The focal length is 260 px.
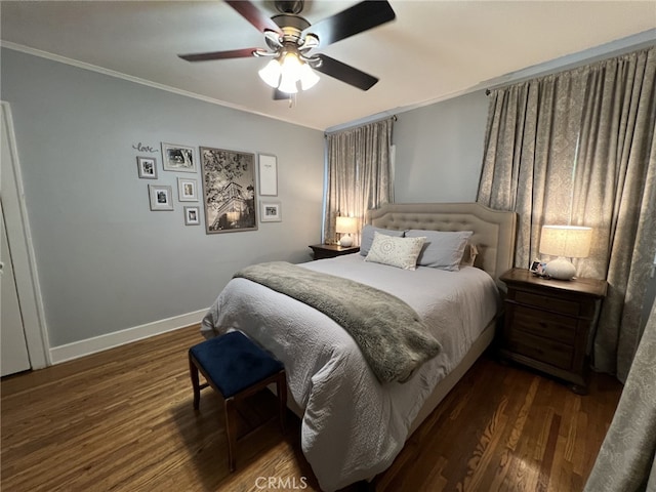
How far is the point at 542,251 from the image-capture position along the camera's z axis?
207 cm

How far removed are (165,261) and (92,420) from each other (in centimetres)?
149

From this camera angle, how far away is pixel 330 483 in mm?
1150

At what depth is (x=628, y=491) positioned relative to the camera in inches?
25.5

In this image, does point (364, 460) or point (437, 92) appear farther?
point (437, 92)

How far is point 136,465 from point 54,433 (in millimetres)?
687

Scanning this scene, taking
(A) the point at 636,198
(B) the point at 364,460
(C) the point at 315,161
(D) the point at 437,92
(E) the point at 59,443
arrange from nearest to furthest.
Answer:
1. (B) the point at 364,460
2. (E) the point at 59,443
3. (A) the point at 636,198
4. (D) the point at 437,92
5. (C) the point at 315,161

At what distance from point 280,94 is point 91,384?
9.01 feet

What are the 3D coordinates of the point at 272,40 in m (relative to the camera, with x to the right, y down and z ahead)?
(-0.33, -1.20, 1.53)

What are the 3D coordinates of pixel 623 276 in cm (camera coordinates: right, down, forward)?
(220, 23, 196)

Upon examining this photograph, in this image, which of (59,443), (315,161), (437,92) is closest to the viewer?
(59,443)

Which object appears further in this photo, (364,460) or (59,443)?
(59,443)

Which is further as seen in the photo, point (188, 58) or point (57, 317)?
point (57, 317)

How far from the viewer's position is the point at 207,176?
2979 millimetres

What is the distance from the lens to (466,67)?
2.24 meters

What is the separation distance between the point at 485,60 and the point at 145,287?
3.74 meters

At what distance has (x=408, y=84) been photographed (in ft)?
8.40

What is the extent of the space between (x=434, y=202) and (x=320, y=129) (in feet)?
6.83

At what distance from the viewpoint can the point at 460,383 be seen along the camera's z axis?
79.7 inches

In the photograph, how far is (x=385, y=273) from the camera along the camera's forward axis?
7.44ft

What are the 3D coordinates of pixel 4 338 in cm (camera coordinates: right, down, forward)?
(-256, 73, 209)

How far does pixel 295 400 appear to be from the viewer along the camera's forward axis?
1398mm

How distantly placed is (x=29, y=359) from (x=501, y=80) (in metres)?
4.79
